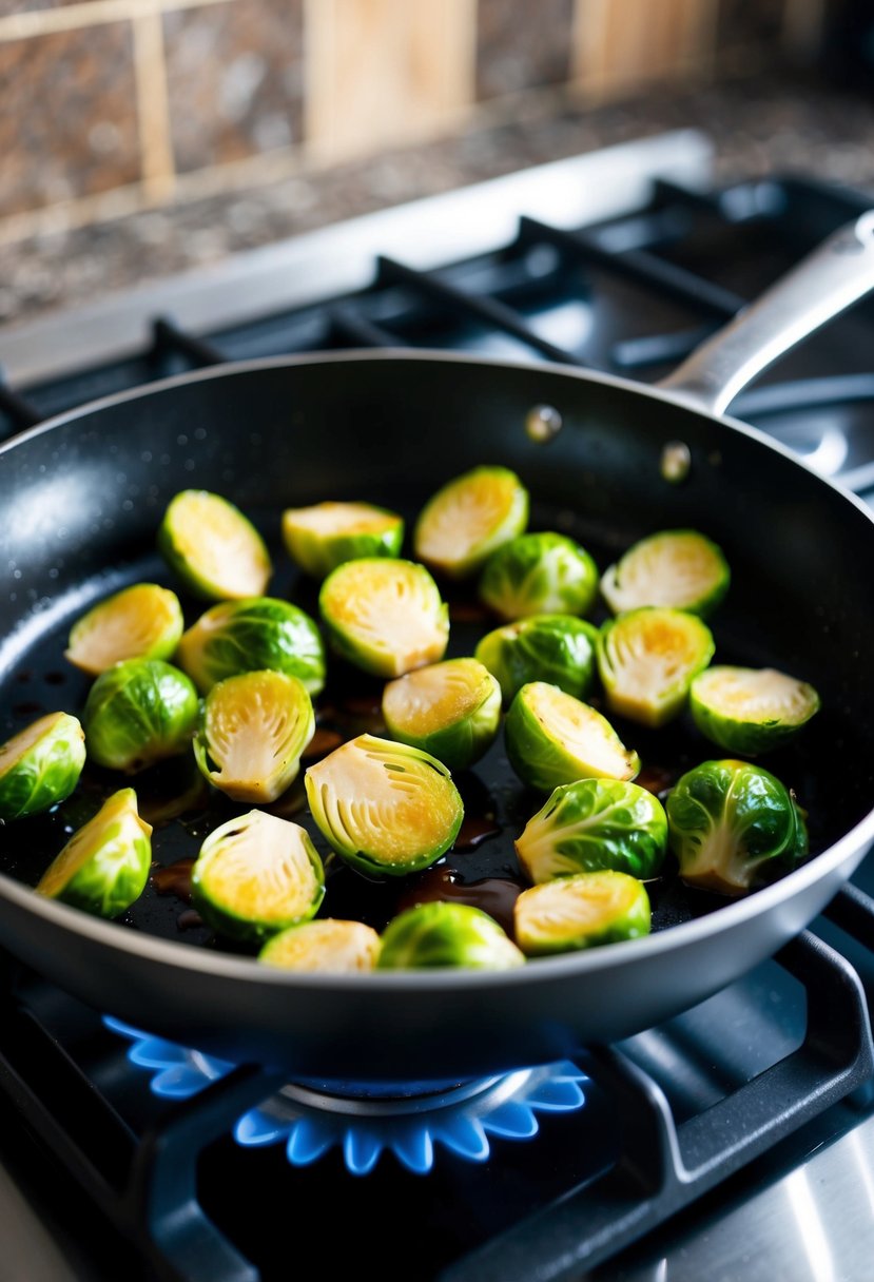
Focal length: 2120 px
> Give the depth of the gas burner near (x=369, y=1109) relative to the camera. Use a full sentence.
The distance from the camera to the gas burner near (x=369, y=1109) is 18.8 inches.
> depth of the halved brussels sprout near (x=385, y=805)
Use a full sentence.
The halved brussels sprout near (x=385, y=805) sits 20.5 inches from the camera.
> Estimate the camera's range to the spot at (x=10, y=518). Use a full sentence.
The distance between the lens and the spot at (x=10, y=518) is 23.9 inches.
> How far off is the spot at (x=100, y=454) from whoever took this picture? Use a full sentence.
The camera is separated from the spot at (x=100, y=454) by 24.8 inches.
